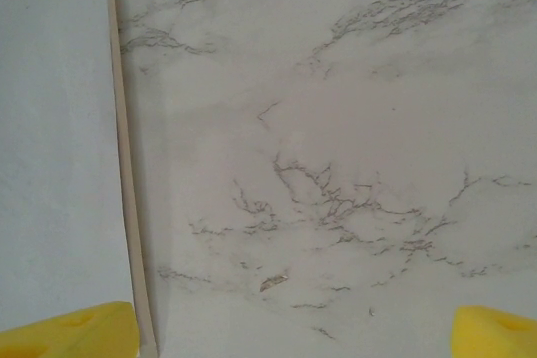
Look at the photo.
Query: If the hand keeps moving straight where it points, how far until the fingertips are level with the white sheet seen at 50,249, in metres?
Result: About 0.112 metres.
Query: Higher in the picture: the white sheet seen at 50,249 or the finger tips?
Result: In the picture, the white sheet seen at 50,249 appears higher than the finger tips.
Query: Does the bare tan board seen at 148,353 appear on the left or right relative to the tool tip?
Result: My answer: left.
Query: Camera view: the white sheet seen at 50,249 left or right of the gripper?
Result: I'm going with left.
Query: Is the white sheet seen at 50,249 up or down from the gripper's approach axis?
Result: In the end effector's frame, the vertical direction toward the white sheet seen at 50,249 is down.
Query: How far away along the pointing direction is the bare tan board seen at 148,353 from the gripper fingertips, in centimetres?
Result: Roughly 7.1 centimetres ahead of the tips.
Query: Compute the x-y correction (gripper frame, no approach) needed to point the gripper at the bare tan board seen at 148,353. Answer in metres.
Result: Move the gripper 0.074 metres to the left and 0.094 metres down.
